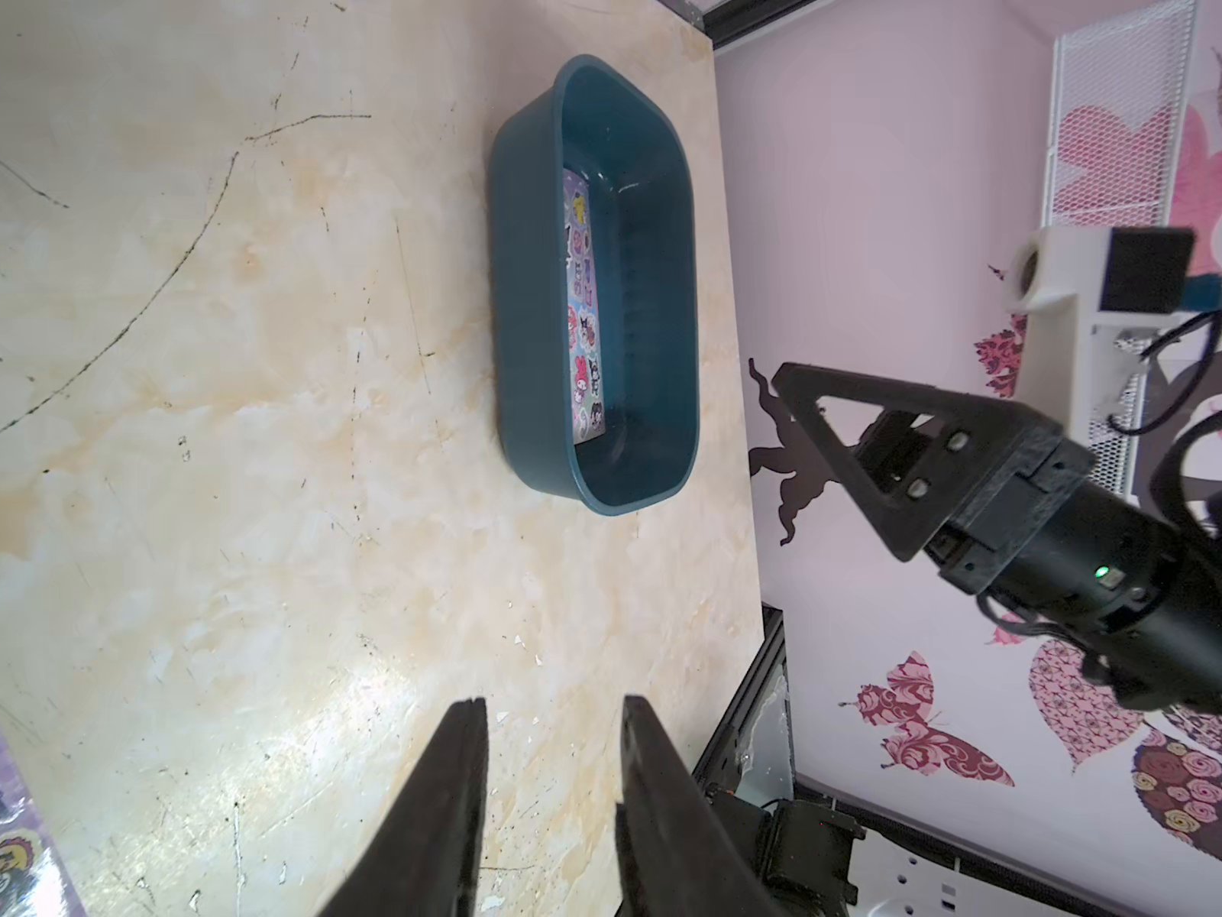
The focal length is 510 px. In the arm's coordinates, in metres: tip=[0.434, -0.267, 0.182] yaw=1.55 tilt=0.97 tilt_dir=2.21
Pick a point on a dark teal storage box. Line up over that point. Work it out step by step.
Dark teal storage box: at (591, 128)
Spot straight below the gripper: (229, 593)
Gap right in the image ~ 0.199 m
Gap up in the image ~ 0.260 m
Image right, in the arm's axes = (cos(yaw), sin(yaw)) = (cos(1.55), sin(1.55)) = (0.021, 1.000)
Image up, in the arm's axes = (-sin(yaw), cos(yaw)) = (-1.000, 0.021)
Move = gap right * image right + gap up * image up = 0.199 * (0.021, 1.000) + 0.260 * (-1.000, 0.021) = (-0.256, 0.204) m
Goal = tip + move = (0.434, -0.267) + (-0.256, 0.204) = (0.178, -0.063) m
Length of the move = sqrt((-0.256)**2 + 0.204**2) = 0.327 m
Already lined up (within 0.02 m)? 0.327 >= 0.02, so no
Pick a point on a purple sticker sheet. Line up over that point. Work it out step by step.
Purple sticker sheet: at (586, 380)
Spot straight below the gripper: (229, 593)
Gap right in the image ~ 0.221 m
Gap up in the image ~ 0.106 m
Image right, in the arm's axes = (cos(yaw), sin(yaw)) = (cos(1.55), sin(1.55)) = (0.021, 1.000)
Image up, in the arm's axes = (-sin(yaw), cos(yaw)) = (-1.000, 0.021)
Move = gap right * image right + gap up * image up = 0.221 * (0.021, 1.000) + 0.106 * (-1.000, 0.021) = (-0.101, 0.223) m
Goal = tip + move = (0.434, -0.267) + (-0.101, 0.223) = (0.333, -0.044) m
Length of the move = sqrt((-0.101)**2 + 0.223**2) = 0.245 m
Already lined up (within 0.02 m)? 0.245 >= 0.02, so no
